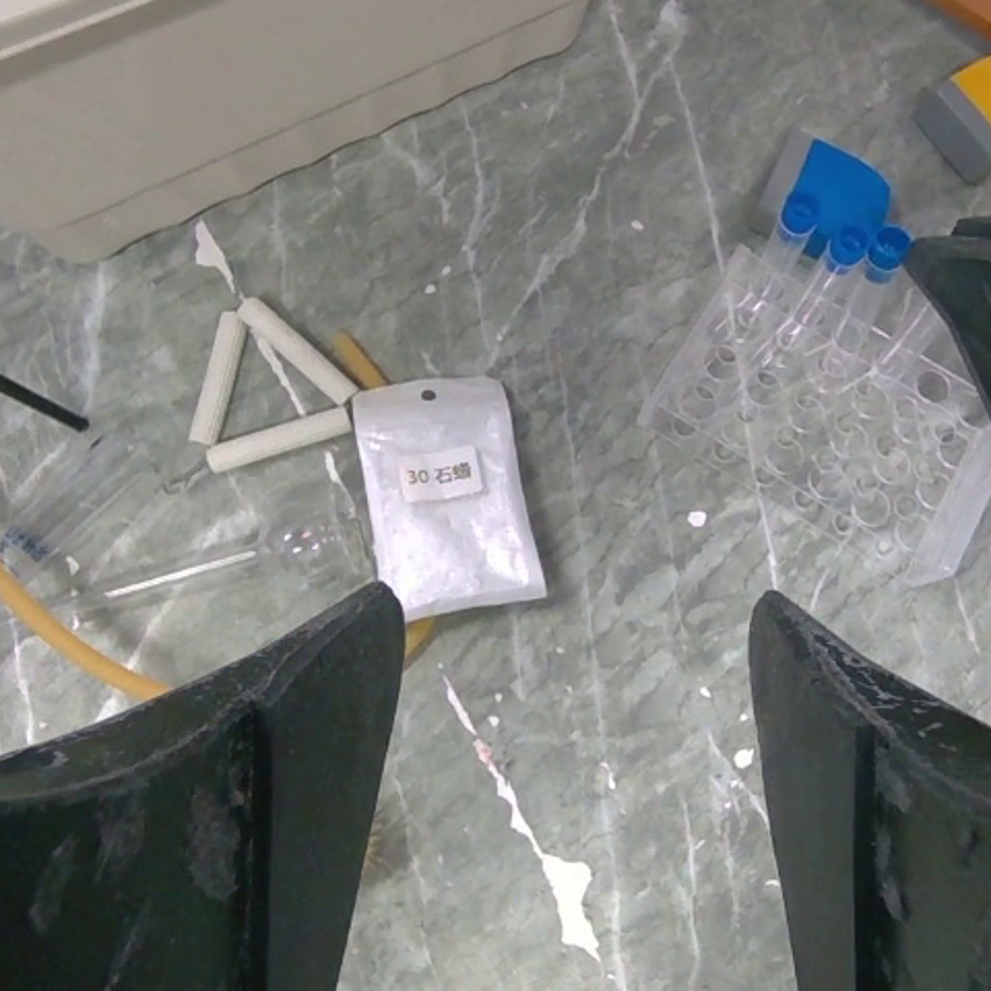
### Rotate this picture by 180°. Which side is the white packet seen at (457, 556) on relative to the tan rubber tube seen at (32, 614), left or right?
left

### Sweeping the gripper from the image's right edge toward its left edge, which object does it meet first, the tan rubber tube seen at (32, 614) or the white packet seen at (457, 556)?
the white packet

